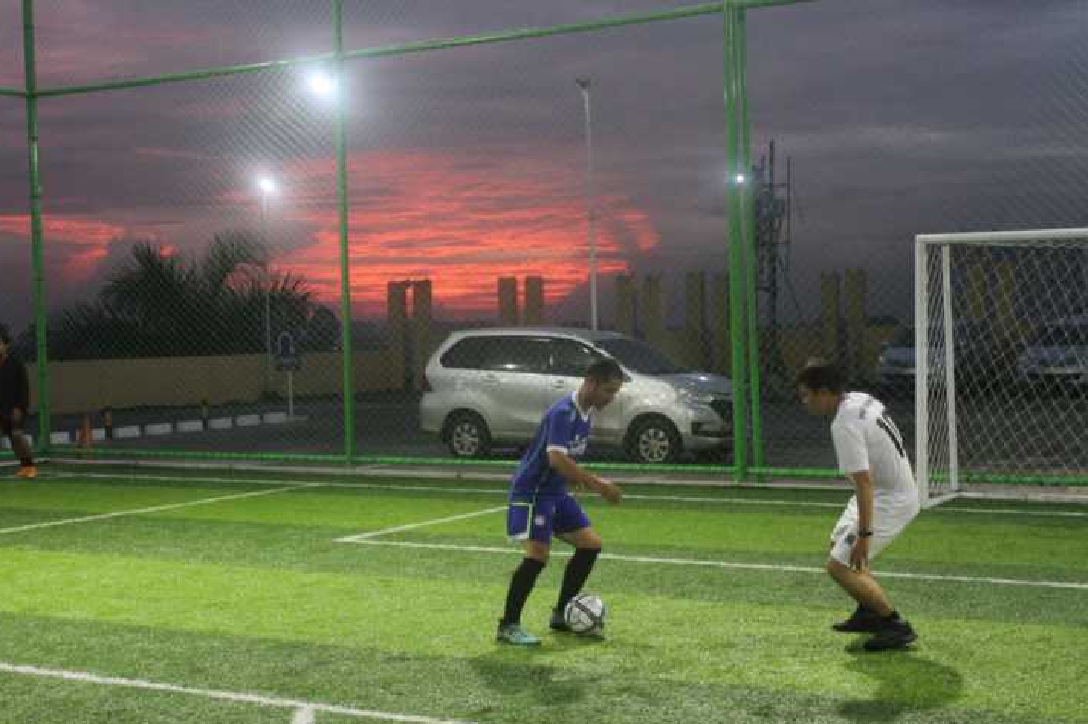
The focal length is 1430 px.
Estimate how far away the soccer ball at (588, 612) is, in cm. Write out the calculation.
Edge pixels: (564, 614), (607, 614)
Real span ≈ 23.2 cm
Apparent span = 607 - 564 = 43 px
Depth = focal length × real span / apparent span = 1430 × 23.2 / 43 = 771.5 cm
